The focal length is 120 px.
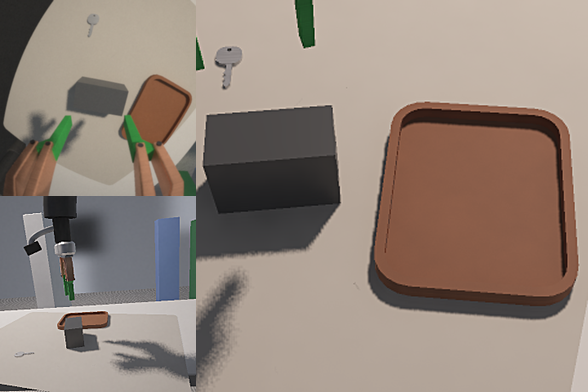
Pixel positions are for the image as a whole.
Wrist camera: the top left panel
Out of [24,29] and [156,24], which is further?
[24,29]

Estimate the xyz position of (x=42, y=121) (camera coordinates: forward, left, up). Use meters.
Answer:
(0.294, 0.144, -0.061)

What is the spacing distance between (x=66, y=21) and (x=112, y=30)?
97 millimetres

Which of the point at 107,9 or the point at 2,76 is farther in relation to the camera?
the point at 2,76

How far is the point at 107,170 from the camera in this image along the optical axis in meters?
0.34

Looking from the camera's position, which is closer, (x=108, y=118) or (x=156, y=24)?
(x=156, y=24)

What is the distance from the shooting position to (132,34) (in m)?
0.21

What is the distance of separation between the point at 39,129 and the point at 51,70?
0.542 feet

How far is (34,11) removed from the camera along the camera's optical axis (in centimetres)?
52.4

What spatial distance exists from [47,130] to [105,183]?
0.28 meters

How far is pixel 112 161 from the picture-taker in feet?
1.06

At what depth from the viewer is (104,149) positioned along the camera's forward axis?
309 mm

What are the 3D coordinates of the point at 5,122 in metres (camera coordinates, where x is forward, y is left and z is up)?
(0.309, 0.292, -0.076)

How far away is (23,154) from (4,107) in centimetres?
75.9

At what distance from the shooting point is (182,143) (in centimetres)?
29.4

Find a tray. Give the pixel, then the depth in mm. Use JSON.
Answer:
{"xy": [159, 109], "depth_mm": 258}

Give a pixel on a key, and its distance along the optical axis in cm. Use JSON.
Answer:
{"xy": [93, 21], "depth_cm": 20.8}

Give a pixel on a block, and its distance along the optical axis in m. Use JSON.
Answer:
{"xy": [100, 96], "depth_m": 0.204}

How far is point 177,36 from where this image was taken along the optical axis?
203mm

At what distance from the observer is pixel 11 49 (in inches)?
20.05
